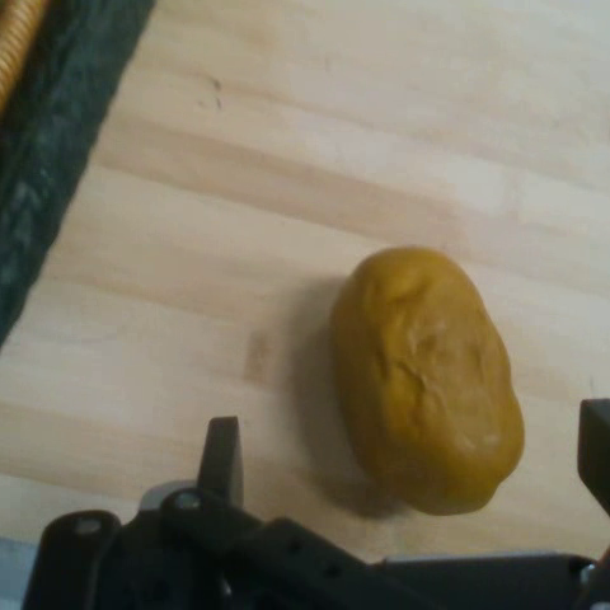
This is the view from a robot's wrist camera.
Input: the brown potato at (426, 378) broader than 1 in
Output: yes
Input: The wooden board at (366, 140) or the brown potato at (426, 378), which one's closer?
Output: the brown potato
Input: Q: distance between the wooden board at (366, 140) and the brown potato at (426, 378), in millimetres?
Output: 120 mm
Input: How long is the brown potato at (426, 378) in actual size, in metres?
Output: 0.090 m
